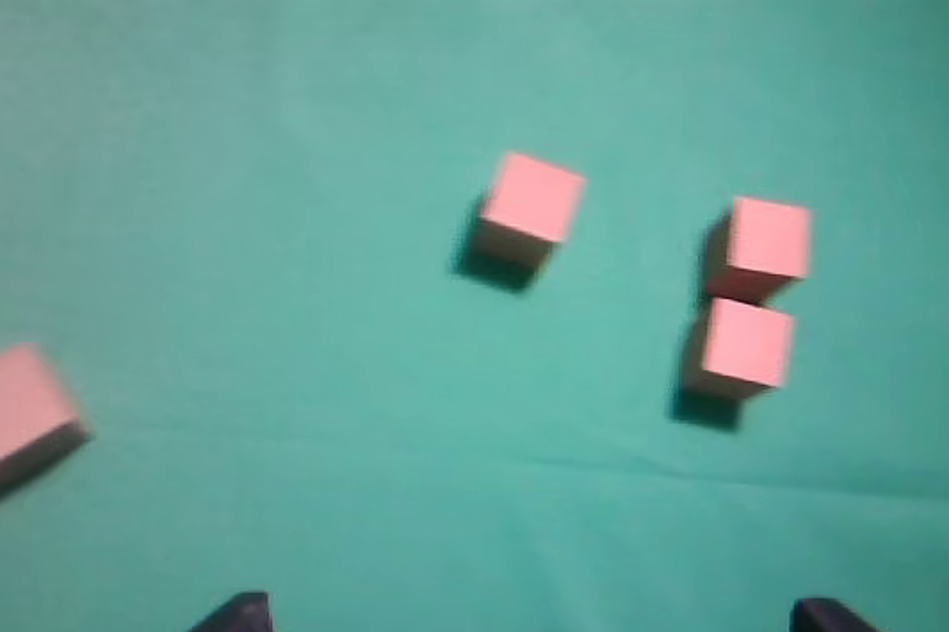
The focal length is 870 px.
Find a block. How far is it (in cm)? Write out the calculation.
Position in the image: (741, 342)
Edge pixels: (689, 341), (787, 360)
Span in the image = √((787 − 689)² + (360 − 341)²) = 100 px
Actual span ≈ 3.7 cm
Distance = focal length × actual span / span in the image = 870 × 3.7 / 100 = 32.2 cm
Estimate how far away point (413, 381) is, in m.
0.326
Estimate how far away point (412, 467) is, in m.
0.319
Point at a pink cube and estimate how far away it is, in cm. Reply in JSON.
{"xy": [22, 419], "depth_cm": 27.1}
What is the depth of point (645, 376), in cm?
34.7
